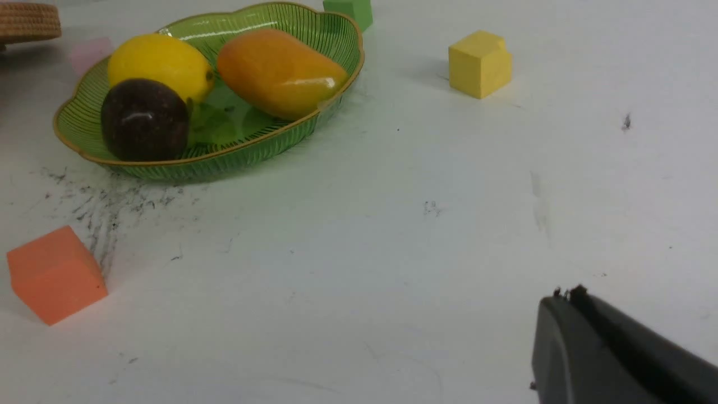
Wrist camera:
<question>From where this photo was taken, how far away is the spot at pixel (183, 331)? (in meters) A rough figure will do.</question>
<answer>0.28 meters</answer>
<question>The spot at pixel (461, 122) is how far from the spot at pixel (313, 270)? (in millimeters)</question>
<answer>161 millimeters</answer>
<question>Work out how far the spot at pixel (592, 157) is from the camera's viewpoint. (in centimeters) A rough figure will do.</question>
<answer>32 centimeters</answer>
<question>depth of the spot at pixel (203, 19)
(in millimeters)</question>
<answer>484 millimeters</answer>
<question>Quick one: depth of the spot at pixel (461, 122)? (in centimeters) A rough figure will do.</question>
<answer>37 centimeters</answer>
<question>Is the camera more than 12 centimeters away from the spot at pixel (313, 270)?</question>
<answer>yes</answer>
